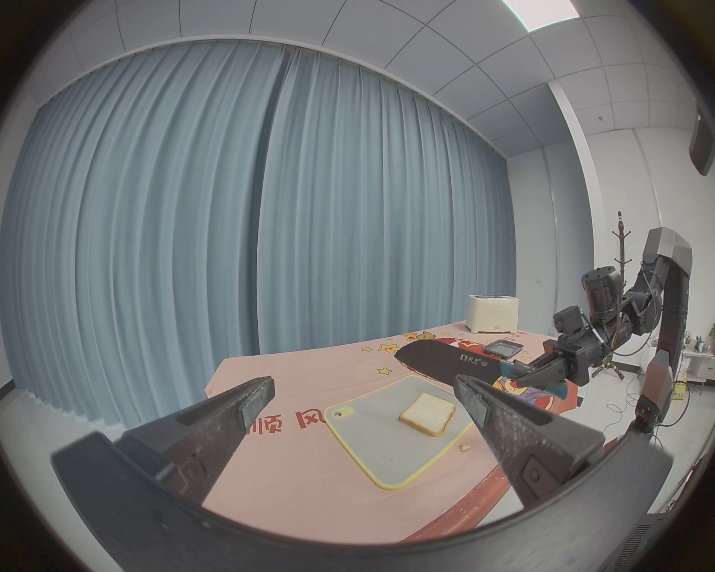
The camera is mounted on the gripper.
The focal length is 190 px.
> Determine whether the surface at (x=497, y=242) is positioned farther from the camera than the grey cutting board at (x=372, y=439).
a. No
b. Yes
b. Yes
> how far away is the black knife at (x=454, y=361) from the camera in this shot
a. 21 in
b. 10 in
b. 10 in
> Find the depth of the surface at (x=252, y=409).
a. 3 in
b. 2 in
a. 3 in
> From where the camera stands, is the cream toaster at (x=492, y=313) or the small dark tray at (x=504, y=349) closer?
a. the small dark tray
b. the cream toaster
a. the small dark tray
> How far is the black knife at (x=454, y=361) away from the small dark tray at (x=504, y=349)?
a. 20 in
b. 6 in
c. 11 in
d. 3 in
a. 20 in
> How much is the distance from the cream toaster at (x=492, y=313) to the surface at (x=402, y=235)?
a. 19 in
b. 33 in
b. 33 in
> Is the surface at (x=499, y=186) or the surface at (x=307, y=110) the nearer one?
a. the surface at (x=307, y=110)
b. the surface at (x=499, y=186)
a. the surface at (x=307, y=110)
> Looking at this photo, what's the depth of the surface at (x=402, y=235)?
a. 114 in
b. 239 in
c. 54 in
c. 54 in
